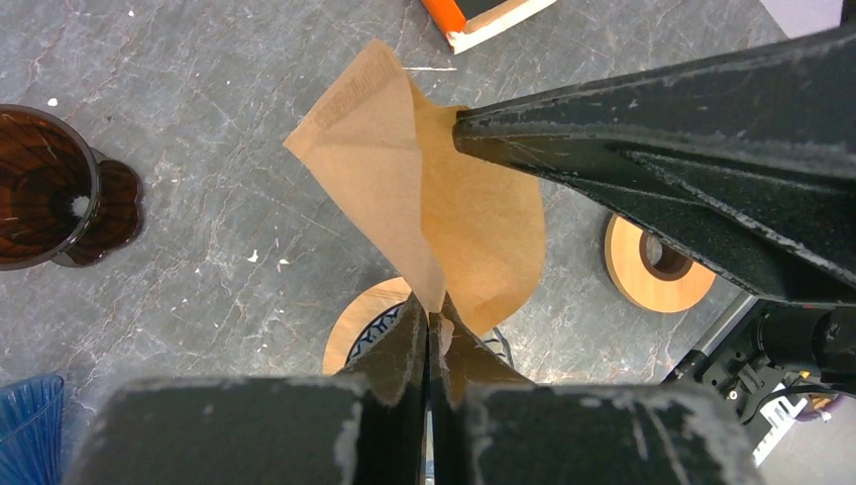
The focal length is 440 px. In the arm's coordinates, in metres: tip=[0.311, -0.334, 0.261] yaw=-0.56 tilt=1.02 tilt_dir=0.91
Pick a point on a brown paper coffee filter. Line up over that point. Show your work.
Brown paper coffee filter: at (447, 211)
Spot straight below the gripper: (384, 300)
Error right in the image ≈ 0.000 m
Error up in the image ≈ 0.023 m
Image right, in the arm's axes = (cos(yaw), sin(yaw)) = (cos(-0.56), sin(-0.56)) = (0.847, -0.531)
Image up, in the arm's axes = (-sin(yaw), cos(yaw)) = (0.531, 0.847)
Move = error right · image right + error up · image up = 0.000 · (0.847, -0.531) + 0.023 · (0.531, 0.847) = (0.012, 0.019) m
New position = tip + move = (0.311, -0.334) + (0.012, 0.019) = (0.323, -0.315) m
Distance to move = √(0.012² + 0.019²) = 0.022 m
Lined up already (within 0.02 m)? 0.022 ≥ 0.02, so no
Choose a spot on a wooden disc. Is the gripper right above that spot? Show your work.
Wooden disc: at (667, 285)
Spot straight below the gripper: (384, 300)
Error right in the image ≈ 0.268 m
Error up in the image ≈ 0.013 m
Image right, in the arm's axes = (cos(yaw), sin(yaw)) = (cos(-0.56), sin(-0.56)) = (0.847, -0.531)
Image up, in the arm's axes = (-sin(yaw), cos(yaw)) = (0.531, 0.847)
Move = error right · image right + error up · image up = 0.268 · (0.847, -0.531) + 0.013 · (0.531, 0.847) = (0.234, -0.131) m
New position = tip + move = (0.311, -0.334) + (0.234, -0.131) = (0.545, -0.465) m
Distance to move = √(0.234² + (-0.131)²) = 0.268 m
Lined up (within 0.02 m)? 0.268 ≥ 0.02, so no
